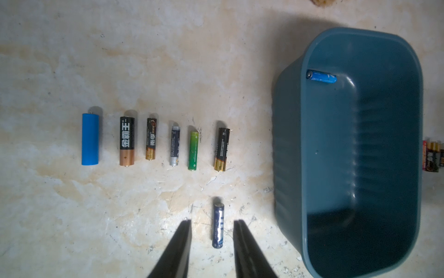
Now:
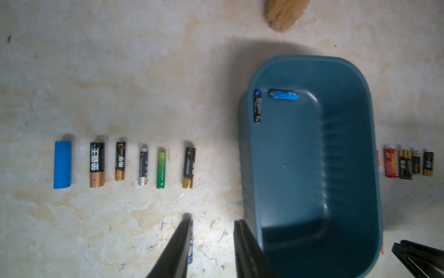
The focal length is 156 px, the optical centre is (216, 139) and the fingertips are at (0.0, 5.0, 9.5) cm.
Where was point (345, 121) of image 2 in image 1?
[386, 108]
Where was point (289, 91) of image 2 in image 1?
[327, 73]
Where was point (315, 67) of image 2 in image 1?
[363, 45]
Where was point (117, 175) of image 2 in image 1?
[148, 154]
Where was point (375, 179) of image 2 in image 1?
[418, 169]
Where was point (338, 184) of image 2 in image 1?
[371, 174]
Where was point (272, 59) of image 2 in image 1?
[328, 31]
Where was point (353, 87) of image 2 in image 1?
[402, 69]
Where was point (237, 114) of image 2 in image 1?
[271, 95]
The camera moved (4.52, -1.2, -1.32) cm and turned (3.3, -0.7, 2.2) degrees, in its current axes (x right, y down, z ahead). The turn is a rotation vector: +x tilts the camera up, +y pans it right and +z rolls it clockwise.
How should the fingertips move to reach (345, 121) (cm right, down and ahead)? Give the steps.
In image 1: (386, 108)
Lens distortion: small
Corrected for the turn = (386, 108) rotated by (-3.3, 0.7, -2.2) degrees = (387, 110)
Shift in x = 387 - 345 = 42 px
Pixels from centre = 387 - 216 = 171 px
Depth = (focal length * move right - pixels from centre * move ahead) / shift = (156 * 4.52 - 171 * (-1.32)) / 42 = (705.12 - (-225.72)) / 42 = 930.84 / 42 = 22.2 cm
Right of the camera ~ 18.4 cm
Down from the camera ~ -2.3 cm
From the fingertips = (right, down, depth) - fingertips = (18.4, -2.3, 22.2) - (0.0, 5.0, 9.5) = (18.4, -7.3, 12.7) cm
Between the fingers? no
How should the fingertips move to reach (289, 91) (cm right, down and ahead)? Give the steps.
In image 1: (327, 73)
Lens distortion: small
Corrected for the turn = (327, 73) rotated by (-3.3, 0.7, -2.2) degrees = (325, 79)
Shift in x = 325 - 289 = 36 px
Pixels from centre = 325 - 216 = 109 px
Depth = (focal length * move right - pixels from centre * move ahead) / shift = (156 * 4.52 - 109 * (-1.32)) / 36 = (705.12 - (-143.88)) / 36 = 849 / 36 = 23.6 cm
Right of the camera ~ 11.0 cm
Down from the camera ~ -6.8 cm
From the fingertips = (right, down, depth) - fingertips = (11.0, -6.8, 23.6) - (0.0, 5.0, 9.5) = (11.0, -11.8, 14.1) cm
Between the fingers? no
